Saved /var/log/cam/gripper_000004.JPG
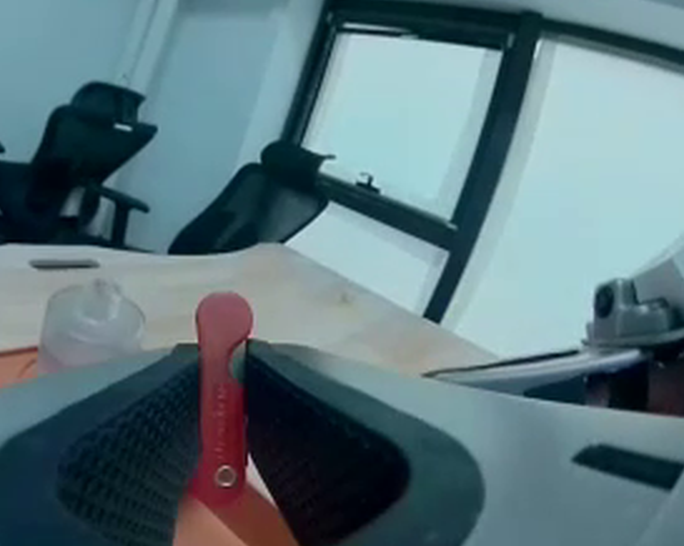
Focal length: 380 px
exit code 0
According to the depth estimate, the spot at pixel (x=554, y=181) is 1.4 meters from the camera.
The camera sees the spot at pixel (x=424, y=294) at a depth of 1.6 meters.
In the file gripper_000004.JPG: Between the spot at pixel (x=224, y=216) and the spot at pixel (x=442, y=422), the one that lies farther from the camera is the spot at pixel (x=224, y=216).
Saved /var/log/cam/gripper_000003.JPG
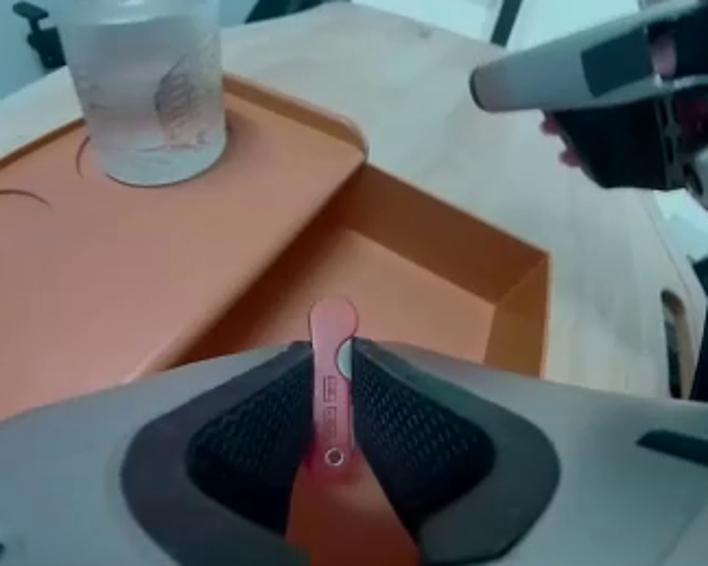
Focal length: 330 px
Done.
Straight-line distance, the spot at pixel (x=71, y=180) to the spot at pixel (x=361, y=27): 0.7 meters.
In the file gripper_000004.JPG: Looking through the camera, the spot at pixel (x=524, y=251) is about 1.4 meters away.
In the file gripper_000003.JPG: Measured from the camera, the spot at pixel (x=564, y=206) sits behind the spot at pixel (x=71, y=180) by 0.2 meters.
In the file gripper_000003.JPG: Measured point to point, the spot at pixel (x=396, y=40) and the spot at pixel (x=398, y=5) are 0.9 meters apart.
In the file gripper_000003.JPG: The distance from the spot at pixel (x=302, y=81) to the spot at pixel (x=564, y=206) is 0.3 meters.
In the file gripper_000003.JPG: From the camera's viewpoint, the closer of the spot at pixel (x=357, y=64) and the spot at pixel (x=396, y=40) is the spot at pixel (x=357, y=64).
